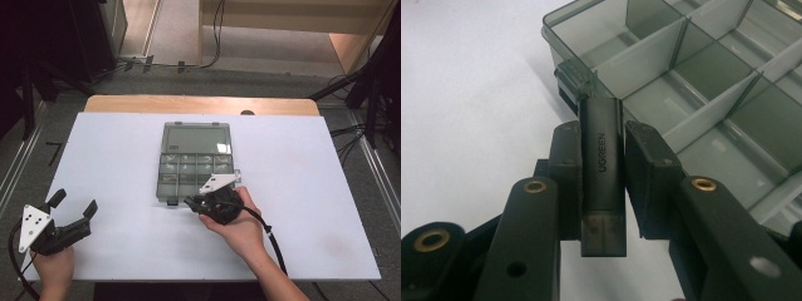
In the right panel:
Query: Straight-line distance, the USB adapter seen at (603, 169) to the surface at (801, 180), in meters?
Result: That's roughly 0.085 meters.
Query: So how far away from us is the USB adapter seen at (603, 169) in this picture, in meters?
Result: About 0.102 meters from the camera.
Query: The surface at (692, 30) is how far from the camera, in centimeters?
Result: Close to 15.2 centimeters.
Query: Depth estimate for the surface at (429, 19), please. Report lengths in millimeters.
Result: 212 millimeters from the camera.
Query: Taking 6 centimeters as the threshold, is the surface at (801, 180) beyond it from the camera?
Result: Yes
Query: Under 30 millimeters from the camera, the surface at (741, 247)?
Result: No
